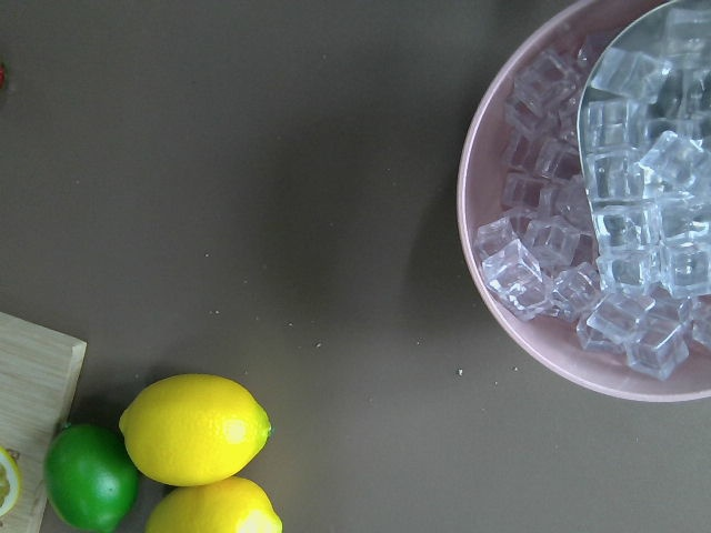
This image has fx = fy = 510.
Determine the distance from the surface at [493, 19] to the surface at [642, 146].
13.9 centimetres
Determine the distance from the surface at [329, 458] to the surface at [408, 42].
28.7 centimetres
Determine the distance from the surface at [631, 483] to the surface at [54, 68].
48.6 centimetres
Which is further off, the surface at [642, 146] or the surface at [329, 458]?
the surface at [329, 458]
